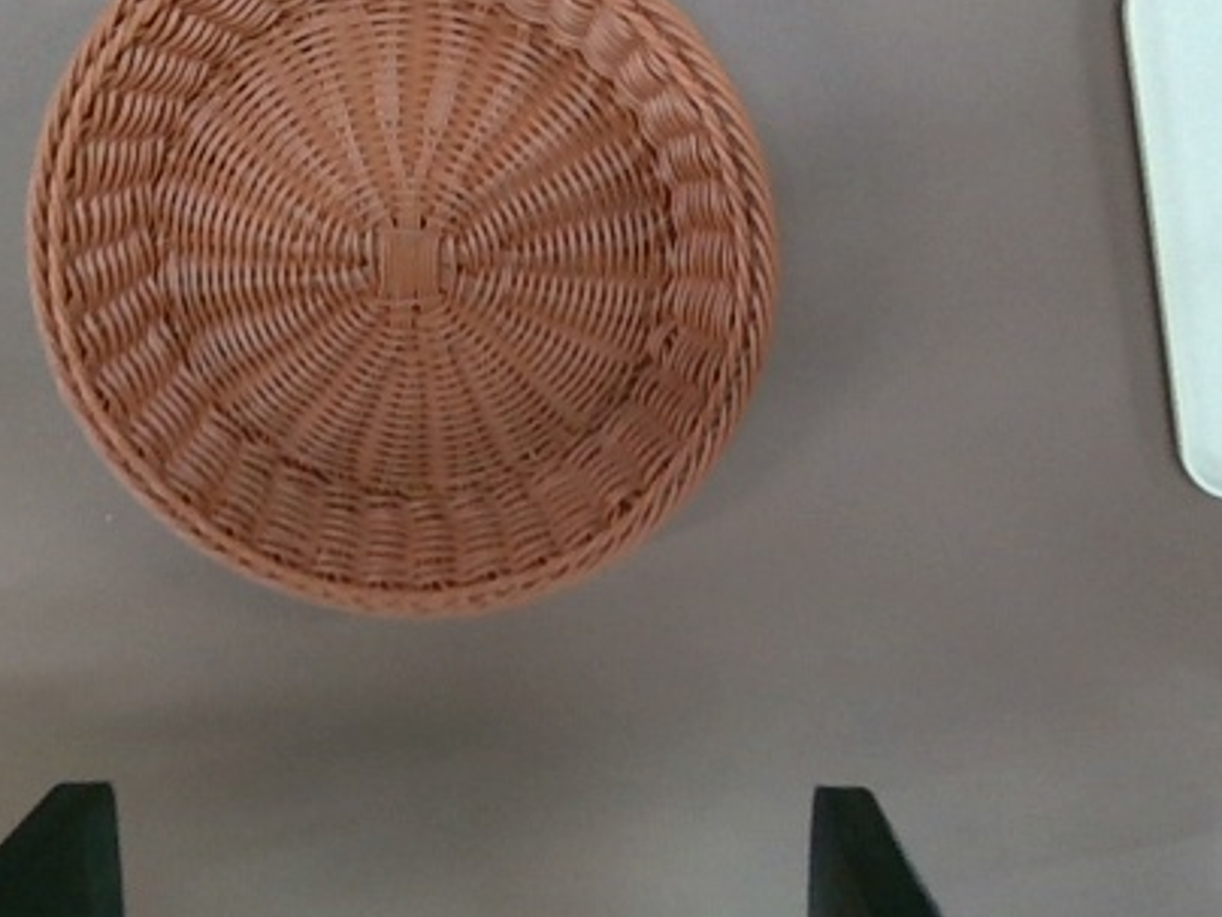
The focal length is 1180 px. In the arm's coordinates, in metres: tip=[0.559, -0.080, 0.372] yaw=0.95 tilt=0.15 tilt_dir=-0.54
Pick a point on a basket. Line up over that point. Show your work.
Basket: at (394, 246)
Spot straight below the gripper: (517, 285)
Gap right in the picture ≈ -0.052 m
Gap up in the picture ≈ 0.017 m
Picture right, in the arm's axes = (cos(yaw), sin(yaw)) = (cos(0.95), sin(0.95)) = (0.582, 0.813)
Picture up, in the arm's axes = (-sin(yaw), cos(yaw)) = (-0.813, 0.582)
Move = gap right × picture right + gap up × picture up = -0.052 × (0.582, 0.813) + 0.017 × (-0.813, 0.582) = (-0.044, -0.032) m
New position = tip + move = (0.559, -0.080) + (-0.044, -0.032) = (0.515, -0.112) m
Distance to move = √((-0.044)² + (-0.032)²) = 0.054 m
Already lined up (within 0.02 m)? 0.054 ≥ 0.02, so no
